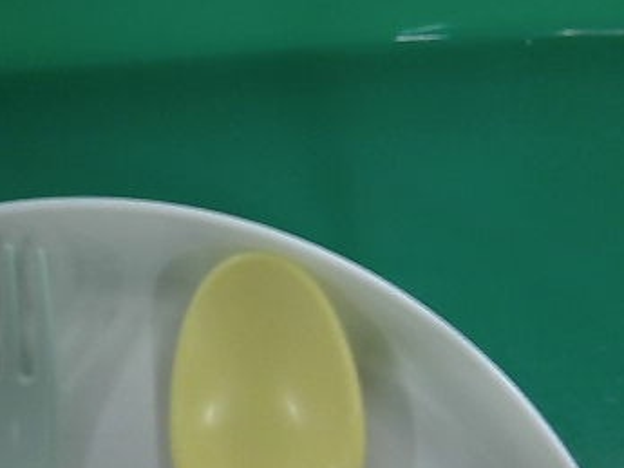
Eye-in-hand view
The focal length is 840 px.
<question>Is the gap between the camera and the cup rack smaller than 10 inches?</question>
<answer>No cup rack in this image.</answer>
